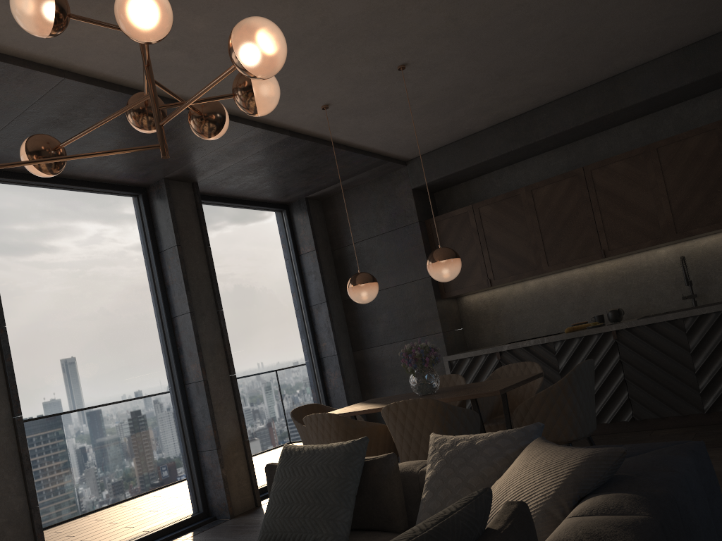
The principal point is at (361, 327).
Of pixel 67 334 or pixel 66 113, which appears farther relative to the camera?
pixel 67 334

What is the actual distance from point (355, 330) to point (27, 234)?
3.56 meters

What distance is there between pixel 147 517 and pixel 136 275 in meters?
2.02

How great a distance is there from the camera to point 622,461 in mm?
1904

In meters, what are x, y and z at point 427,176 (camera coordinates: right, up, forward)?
(0.69, 1.57, 6.46)

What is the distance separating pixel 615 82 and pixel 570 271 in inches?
69.3

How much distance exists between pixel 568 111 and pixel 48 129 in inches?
167

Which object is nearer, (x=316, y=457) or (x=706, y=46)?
(x=316, y=457)

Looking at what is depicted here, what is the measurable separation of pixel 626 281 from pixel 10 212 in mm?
5282

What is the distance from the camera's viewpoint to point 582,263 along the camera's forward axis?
5778 mm

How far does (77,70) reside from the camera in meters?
3.54

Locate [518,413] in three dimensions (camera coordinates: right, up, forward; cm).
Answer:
(95, -52, 374)

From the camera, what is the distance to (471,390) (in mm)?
4034

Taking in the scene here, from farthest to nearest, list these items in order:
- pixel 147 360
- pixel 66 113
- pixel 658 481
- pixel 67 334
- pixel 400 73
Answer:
pixel 147 360
pixel 67 334
pixel 400 73
pixel 66 113
pixel 658 481

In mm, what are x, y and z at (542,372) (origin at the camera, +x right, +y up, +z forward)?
(1255, -315, 4306)

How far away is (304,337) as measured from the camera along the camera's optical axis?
22.9 ft

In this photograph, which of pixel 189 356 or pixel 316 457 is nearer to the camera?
pixel 316 457

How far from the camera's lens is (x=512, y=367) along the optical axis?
4860 mm

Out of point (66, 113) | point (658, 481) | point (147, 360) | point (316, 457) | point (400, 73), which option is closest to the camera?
point (658, 481)

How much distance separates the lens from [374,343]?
23.0 ft

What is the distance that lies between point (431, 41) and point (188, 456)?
3840mm

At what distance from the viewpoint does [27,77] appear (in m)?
3.43

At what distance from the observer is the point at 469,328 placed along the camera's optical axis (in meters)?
6.87
